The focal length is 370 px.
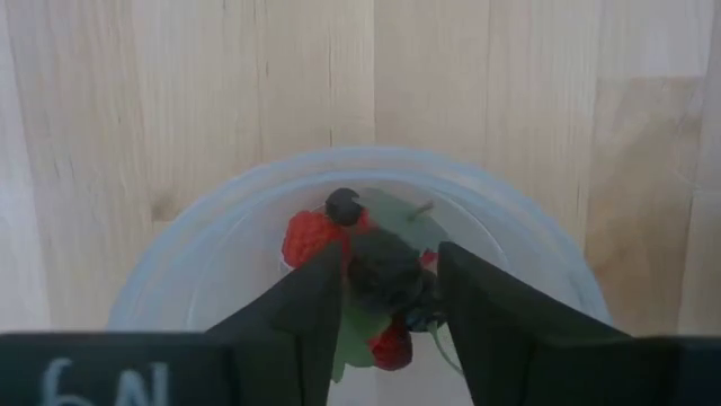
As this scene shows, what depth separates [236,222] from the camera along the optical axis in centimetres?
15.2

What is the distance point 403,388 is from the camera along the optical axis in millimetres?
165

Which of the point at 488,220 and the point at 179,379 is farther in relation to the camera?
the point at 488,220

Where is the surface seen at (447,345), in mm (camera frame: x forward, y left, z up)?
(163, -39, -64)

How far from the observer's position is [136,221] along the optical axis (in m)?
0.150

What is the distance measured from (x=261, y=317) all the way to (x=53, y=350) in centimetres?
3.0

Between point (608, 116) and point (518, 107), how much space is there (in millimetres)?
39

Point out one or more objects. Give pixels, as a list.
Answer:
- dark berry (384, 276)
- tupperware (361, 281)

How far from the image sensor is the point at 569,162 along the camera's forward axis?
0.154 m

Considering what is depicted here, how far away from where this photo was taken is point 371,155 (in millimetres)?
150

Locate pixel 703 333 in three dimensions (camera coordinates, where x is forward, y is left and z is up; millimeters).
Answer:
(168, -158, -60)

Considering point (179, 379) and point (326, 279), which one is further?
point (326, 279)

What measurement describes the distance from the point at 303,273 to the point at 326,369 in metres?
0.021

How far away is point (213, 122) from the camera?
0.480 feet

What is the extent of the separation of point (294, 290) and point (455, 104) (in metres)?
0.109

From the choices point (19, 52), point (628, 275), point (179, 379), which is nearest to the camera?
point (179, 379)

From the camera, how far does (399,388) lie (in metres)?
0.165

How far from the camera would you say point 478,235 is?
158 millimetres
